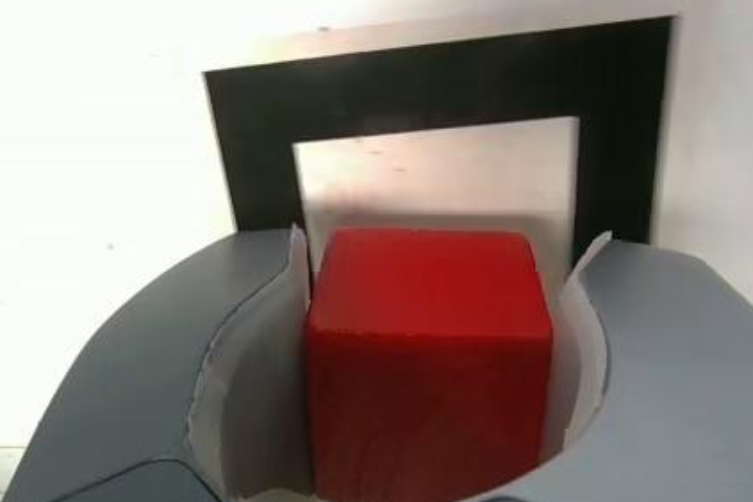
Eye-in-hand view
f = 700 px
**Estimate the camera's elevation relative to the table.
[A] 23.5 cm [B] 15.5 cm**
B

